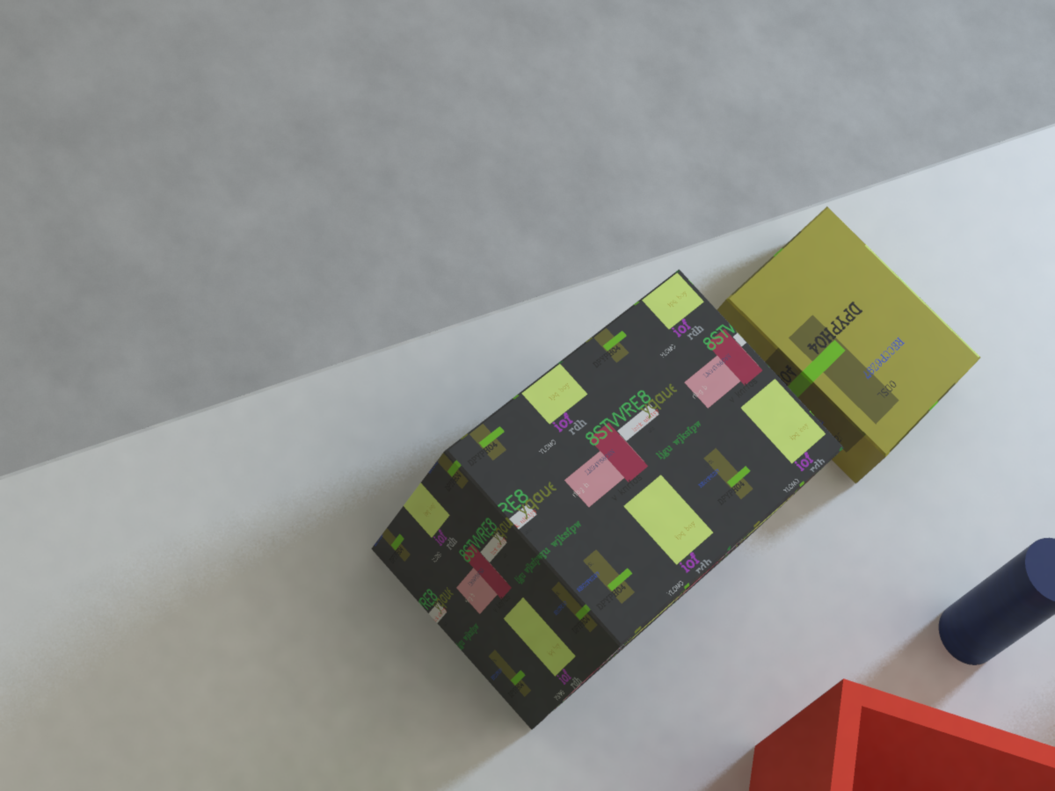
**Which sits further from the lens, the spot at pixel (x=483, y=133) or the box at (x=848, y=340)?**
Farther: the spot at pixel (x=483, y=133)

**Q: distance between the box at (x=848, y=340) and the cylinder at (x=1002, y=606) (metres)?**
It's about 0.128 m.

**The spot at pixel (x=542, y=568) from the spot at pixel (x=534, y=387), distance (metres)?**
~0.067 m

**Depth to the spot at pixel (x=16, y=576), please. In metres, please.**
0.860 m or so.

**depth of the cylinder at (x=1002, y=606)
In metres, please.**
I'd estimate 0.943 m.

